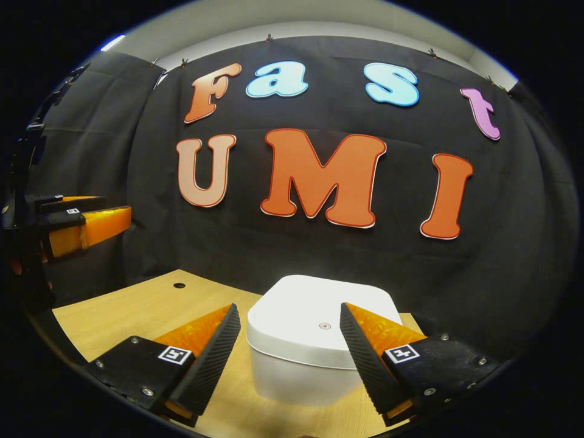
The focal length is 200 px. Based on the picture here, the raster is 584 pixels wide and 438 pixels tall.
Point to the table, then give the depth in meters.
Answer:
(140, 312), 0.401 meters

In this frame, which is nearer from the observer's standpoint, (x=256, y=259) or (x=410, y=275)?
(x=410, y=275)

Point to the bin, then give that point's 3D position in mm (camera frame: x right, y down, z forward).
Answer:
(300, 359), at (11, 172, 158)

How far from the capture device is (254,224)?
2.006 ft

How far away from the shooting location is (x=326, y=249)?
1.859 feet

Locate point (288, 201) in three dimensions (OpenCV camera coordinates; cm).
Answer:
(-0.9, -5.8, 55.0)

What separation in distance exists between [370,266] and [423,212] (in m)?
0.245

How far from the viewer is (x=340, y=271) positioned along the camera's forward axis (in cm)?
57.7

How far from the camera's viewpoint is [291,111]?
491 millimetres

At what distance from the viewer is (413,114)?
0.400 meters

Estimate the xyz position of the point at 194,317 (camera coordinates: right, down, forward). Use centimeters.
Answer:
(-31.4, 35.7, 49.4)

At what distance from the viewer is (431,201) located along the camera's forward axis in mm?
446

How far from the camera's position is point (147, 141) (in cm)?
55.8

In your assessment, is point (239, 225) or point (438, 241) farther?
point (239, 225)

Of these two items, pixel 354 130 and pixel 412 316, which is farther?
pixel 412 316

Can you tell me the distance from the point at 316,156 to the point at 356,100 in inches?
9.40

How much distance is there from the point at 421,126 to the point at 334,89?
278mm

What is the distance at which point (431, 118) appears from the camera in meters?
0.384

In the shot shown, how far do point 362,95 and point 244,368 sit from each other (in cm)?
87.9
